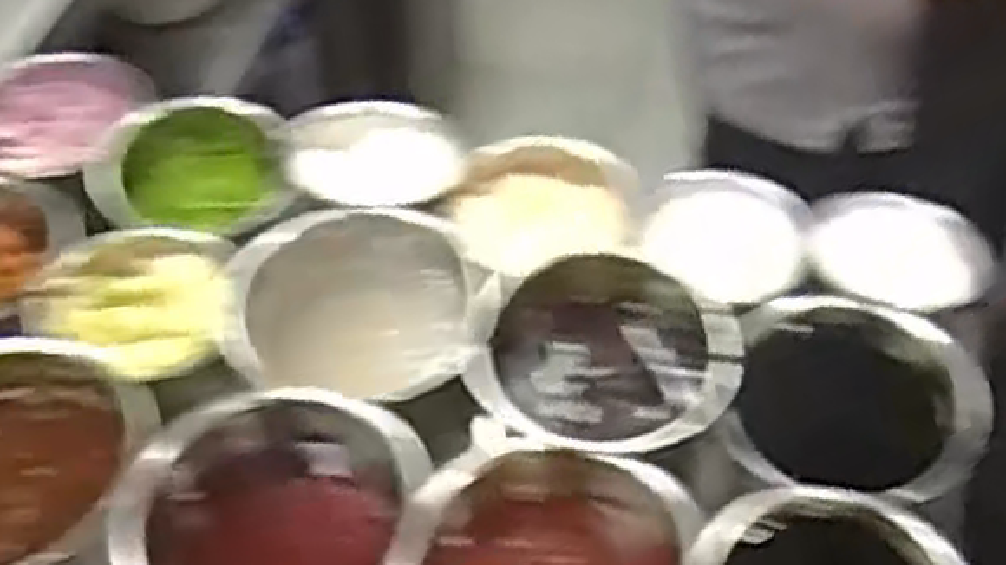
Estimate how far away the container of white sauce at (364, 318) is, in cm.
83.8
